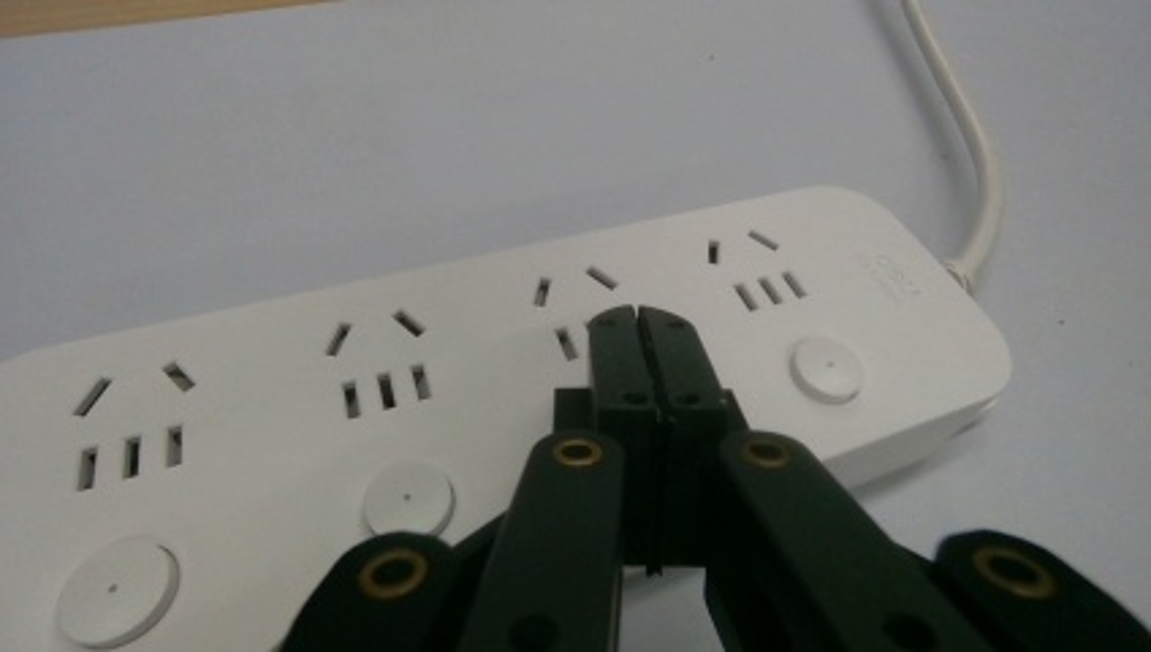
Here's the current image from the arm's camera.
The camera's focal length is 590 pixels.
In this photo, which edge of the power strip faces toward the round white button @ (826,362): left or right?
right
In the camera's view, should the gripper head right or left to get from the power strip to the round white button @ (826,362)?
right
